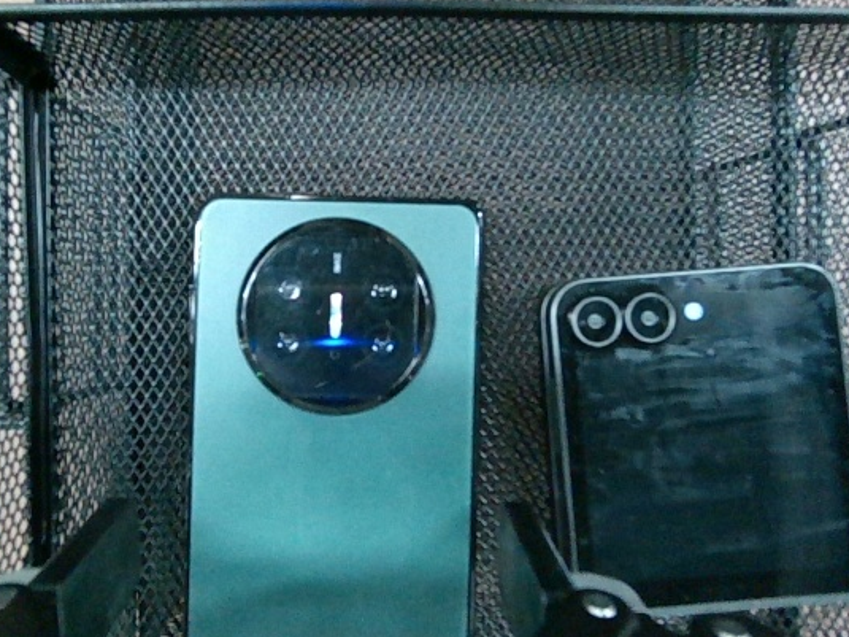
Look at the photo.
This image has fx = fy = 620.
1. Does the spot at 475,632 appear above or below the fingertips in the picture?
below
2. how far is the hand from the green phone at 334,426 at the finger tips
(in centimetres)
3.3
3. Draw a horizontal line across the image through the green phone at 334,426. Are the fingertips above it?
no
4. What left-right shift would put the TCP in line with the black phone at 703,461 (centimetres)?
9.3 to the right
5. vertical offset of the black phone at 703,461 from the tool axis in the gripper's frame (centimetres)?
2.1 up
